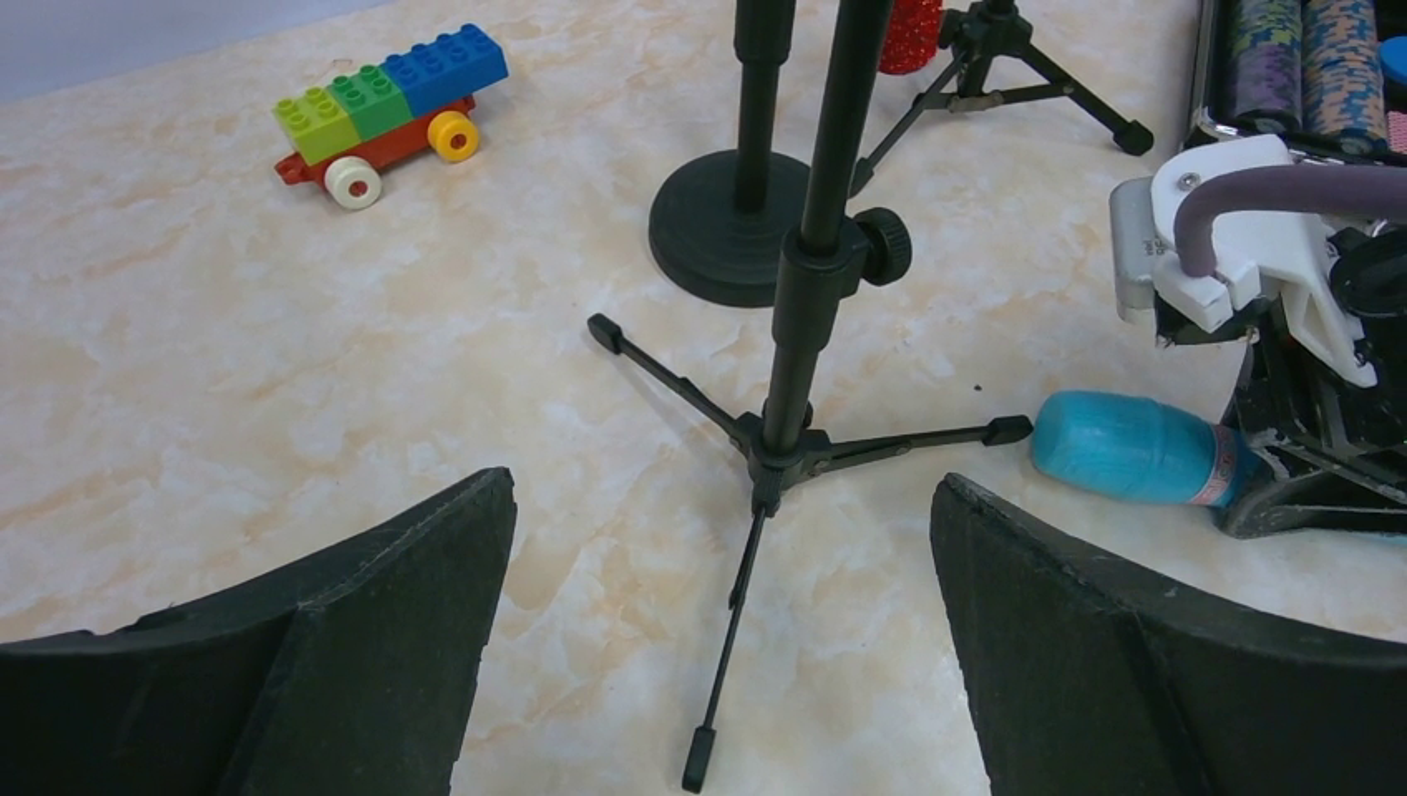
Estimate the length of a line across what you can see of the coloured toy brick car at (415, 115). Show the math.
True size: about 13.5 cm
Edge pixels: (278, 172), (496, 82)
Size in the image = sqrt((496 - 278)^2 + (172 - 82)^2) = 236 px
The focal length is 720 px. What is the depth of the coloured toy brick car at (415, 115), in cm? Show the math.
Depth = focal length * true size / size in the image = 720 * 13.5 / 236 = 41.2 cm
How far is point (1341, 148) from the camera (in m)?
0.392
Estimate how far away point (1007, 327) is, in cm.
37.3
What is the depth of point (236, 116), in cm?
45.9
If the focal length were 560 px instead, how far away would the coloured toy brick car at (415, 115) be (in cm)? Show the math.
Depth = focal length * true size / size in the image = 560 * 13.5 / 236 = 32.0 cm
